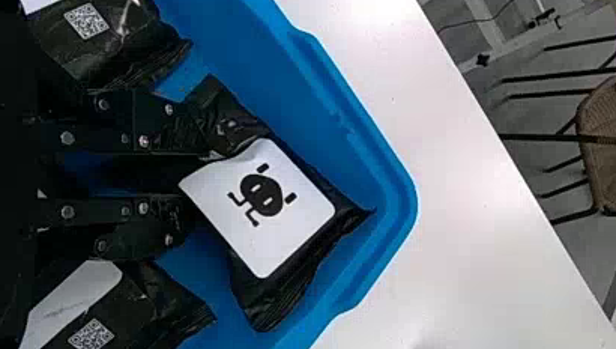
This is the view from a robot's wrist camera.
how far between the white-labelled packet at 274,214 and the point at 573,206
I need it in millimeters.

2237 millimeters

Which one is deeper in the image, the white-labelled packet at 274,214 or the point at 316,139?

The point at 316,139

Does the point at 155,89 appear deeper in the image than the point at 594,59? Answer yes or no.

No

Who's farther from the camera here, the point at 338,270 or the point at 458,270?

The point at 458,270

